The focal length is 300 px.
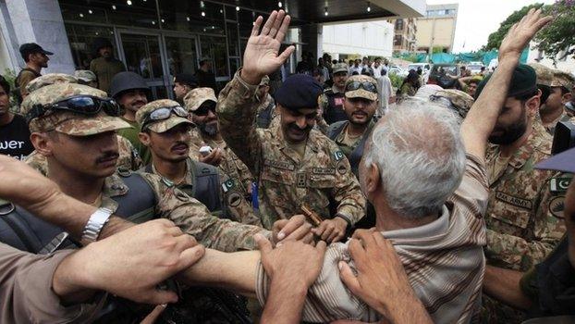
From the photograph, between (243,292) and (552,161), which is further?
(243,292)

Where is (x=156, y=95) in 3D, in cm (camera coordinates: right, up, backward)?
(-380, 192, -876)

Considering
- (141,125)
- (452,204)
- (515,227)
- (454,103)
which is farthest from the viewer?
(454,103)

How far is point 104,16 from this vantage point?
7427 millimetres

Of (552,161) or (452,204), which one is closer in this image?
(552,161)

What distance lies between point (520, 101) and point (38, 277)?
2833mm

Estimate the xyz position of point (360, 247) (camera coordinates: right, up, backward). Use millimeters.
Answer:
(267, -314, -1109)

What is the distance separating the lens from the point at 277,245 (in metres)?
1.26

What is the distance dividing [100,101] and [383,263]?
5.80 feet

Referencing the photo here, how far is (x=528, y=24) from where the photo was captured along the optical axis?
2089 millimetres

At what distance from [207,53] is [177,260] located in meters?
10.8

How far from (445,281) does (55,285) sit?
1.33 metres

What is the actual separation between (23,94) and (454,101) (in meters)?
5.93

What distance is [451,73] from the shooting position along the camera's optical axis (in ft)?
62.2

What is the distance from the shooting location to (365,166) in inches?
48.2

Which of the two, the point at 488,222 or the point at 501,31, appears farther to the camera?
the point at 501,31

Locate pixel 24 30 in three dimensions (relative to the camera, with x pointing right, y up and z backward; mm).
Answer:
(-4494, 2251, -5148)

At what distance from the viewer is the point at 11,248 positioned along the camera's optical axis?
1.07m

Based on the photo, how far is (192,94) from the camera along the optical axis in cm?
369

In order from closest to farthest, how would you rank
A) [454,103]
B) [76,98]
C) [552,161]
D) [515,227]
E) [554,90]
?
[552,161] → [76,98] → [515,227] → [454,103] → [554,90]

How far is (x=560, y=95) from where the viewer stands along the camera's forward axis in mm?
4128

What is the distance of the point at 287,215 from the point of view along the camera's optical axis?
2.62 meters

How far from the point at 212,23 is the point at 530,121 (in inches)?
420
